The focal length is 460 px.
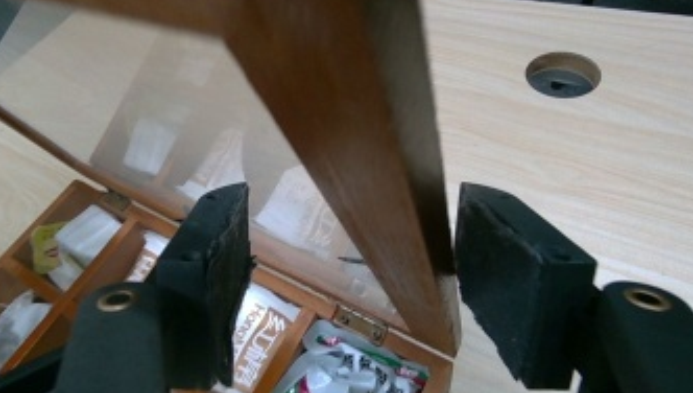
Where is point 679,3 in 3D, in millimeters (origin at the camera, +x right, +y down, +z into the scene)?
(878, -512, 1245)

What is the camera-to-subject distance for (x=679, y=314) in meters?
0.066

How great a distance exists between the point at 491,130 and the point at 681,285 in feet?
0.455

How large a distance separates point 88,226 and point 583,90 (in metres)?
0.345

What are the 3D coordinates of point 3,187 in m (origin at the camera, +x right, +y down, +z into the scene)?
(-0.301, -0.008, 0.375)

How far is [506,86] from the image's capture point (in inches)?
13.49

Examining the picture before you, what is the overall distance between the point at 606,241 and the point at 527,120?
9.9 centimetres

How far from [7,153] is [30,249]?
191mm

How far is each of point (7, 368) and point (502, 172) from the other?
0.995ft

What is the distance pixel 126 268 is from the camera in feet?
0.856

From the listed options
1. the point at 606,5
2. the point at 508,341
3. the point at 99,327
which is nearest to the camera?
the point at 99,327

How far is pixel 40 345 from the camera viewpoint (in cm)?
22.9

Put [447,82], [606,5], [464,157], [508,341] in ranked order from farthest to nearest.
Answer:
[606,5] → [447,82] → [464,157] → [508,341]

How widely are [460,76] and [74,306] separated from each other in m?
0.305

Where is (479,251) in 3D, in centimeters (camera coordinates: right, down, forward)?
(2.6, 1.1, 9.2)

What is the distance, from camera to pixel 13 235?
34.0 cm

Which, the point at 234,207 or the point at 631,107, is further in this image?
the point at 631,107

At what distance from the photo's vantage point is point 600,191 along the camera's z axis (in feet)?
0.928

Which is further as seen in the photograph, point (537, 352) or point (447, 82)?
point (447, 82)

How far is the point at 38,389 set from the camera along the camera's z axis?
6.0 cm

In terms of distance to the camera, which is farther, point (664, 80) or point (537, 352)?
point (664, 80)

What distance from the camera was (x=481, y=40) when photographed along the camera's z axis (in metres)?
0.376

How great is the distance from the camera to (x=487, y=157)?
0.309m
